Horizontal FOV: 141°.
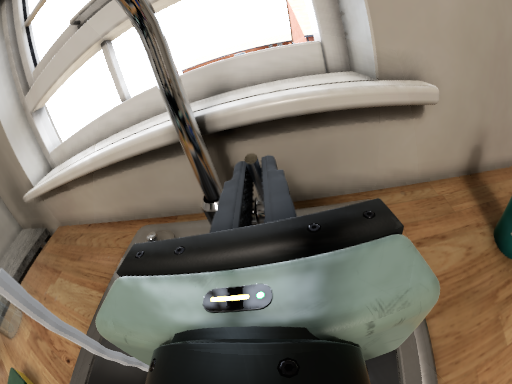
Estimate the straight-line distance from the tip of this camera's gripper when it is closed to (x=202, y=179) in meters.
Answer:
0.07

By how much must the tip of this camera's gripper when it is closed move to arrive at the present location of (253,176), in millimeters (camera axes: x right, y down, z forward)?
(-3, 6, -16)

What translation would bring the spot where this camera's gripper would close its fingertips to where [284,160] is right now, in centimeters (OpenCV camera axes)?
(3.8, -2.5, 9.8)

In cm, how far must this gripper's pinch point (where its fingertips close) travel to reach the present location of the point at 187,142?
7.3

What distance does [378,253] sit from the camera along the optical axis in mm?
49

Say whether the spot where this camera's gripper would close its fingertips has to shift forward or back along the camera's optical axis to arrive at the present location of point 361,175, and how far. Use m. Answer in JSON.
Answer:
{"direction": "forward", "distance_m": 0.099}

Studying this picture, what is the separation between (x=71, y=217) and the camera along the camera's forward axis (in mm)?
446

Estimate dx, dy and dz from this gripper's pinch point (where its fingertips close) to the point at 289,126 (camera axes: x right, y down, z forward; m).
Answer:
(0.041, -0.064, 0.067)

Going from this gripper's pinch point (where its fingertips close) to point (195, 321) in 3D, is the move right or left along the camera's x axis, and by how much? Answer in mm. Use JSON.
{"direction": "left", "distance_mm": 17}

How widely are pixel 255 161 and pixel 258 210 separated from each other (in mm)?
91

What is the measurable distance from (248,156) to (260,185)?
0.115 feet

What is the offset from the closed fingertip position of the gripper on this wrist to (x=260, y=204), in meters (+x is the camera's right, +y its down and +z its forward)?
(0.004, 0.033, 0.049)

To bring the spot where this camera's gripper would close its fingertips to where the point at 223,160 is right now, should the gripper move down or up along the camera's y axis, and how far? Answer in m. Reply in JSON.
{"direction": "up", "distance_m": 0.026}

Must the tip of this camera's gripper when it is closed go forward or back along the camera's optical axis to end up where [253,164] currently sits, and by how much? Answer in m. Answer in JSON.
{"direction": "back", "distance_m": 0.032}

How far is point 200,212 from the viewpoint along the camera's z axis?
1.186 feet

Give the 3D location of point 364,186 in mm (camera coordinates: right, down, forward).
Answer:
(170, -9, 295)

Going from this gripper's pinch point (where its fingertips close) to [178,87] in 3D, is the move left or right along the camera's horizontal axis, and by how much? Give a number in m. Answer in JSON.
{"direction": "left", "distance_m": 0.071}

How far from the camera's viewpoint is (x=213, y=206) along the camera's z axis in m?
0.23

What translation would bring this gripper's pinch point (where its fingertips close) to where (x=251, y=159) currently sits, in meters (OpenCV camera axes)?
(-0.004, -0.005, -0.031)

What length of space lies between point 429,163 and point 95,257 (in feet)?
2.13
